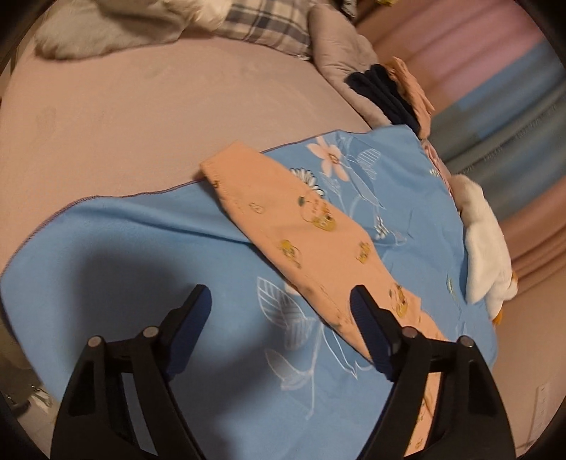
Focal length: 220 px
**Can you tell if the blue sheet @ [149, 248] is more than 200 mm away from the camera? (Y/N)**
N

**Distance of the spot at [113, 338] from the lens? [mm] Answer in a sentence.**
In camera coordinates, the spot at [113, 338] has a depth of 81 mm.

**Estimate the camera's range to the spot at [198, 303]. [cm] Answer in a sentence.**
The distance from the camera to the spot at [198, 303] is 9.3 cm.

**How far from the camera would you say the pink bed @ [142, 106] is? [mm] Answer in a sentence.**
The distance between the lens and the pink bed @ [142, 106] is 157 mm.

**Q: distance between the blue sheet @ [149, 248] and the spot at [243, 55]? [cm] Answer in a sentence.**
The direct distance between the blue sheet @ [149, 248] and the spot at [243, 55] works out to 43.1 cm.

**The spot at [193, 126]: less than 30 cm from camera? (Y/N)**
Y

